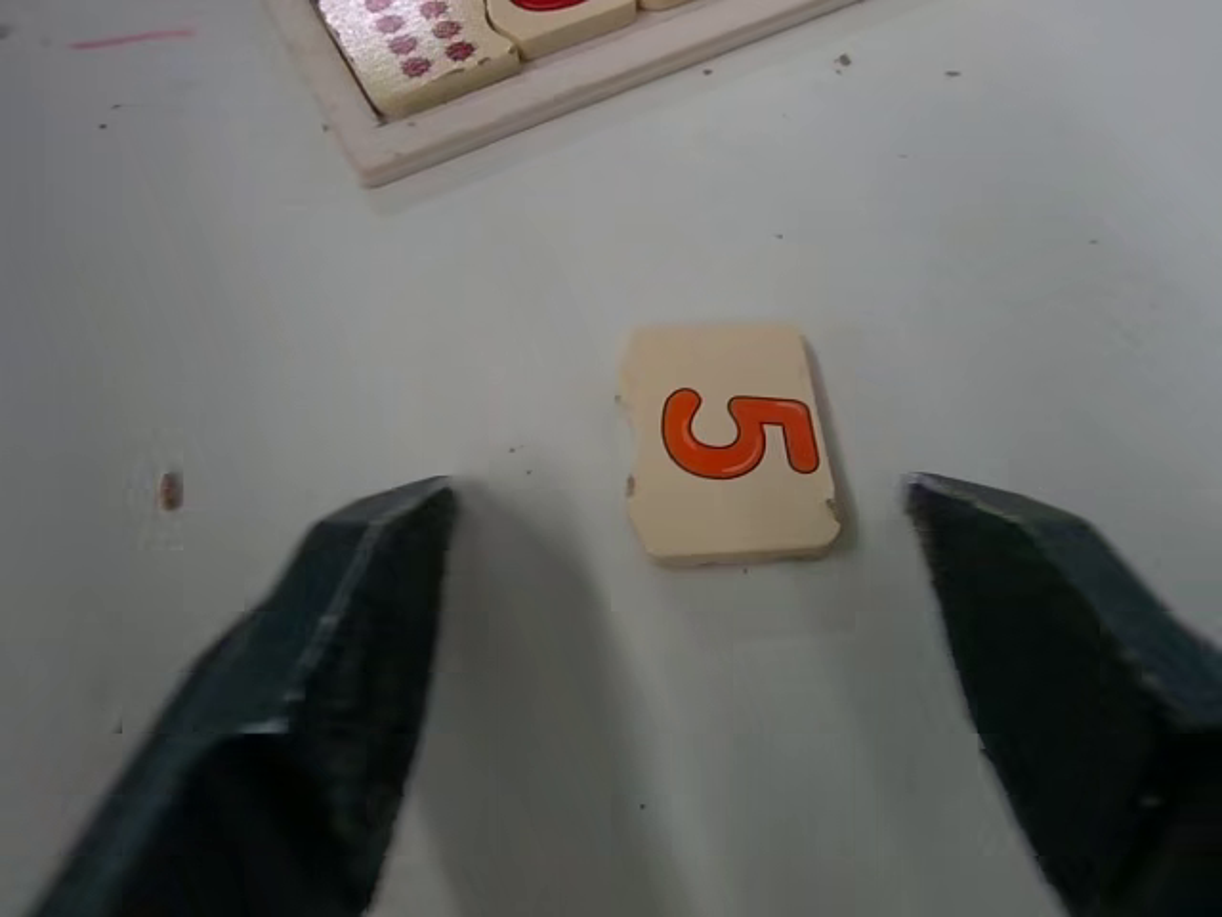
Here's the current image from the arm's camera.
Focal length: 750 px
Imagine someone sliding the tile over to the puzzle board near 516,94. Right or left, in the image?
Left

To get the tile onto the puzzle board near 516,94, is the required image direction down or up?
Up

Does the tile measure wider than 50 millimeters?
No

